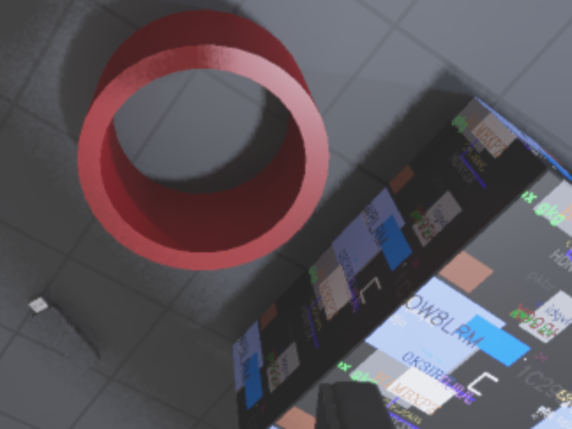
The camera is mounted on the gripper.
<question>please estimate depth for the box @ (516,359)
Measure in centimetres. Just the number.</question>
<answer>28.4</answer>
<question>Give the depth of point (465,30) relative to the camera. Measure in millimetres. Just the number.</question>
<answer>283</answer>
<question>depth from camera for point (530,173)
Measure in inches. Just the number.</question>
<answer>9.7</answer>
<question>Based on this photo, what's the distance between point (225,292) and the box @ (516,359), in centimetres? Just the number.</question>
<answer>13.1</answer>
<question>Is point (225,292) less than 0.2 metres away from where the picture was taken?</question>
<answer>no</answer>
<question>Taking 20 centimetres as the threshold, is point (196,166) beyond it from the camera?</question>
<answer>yes</answer>
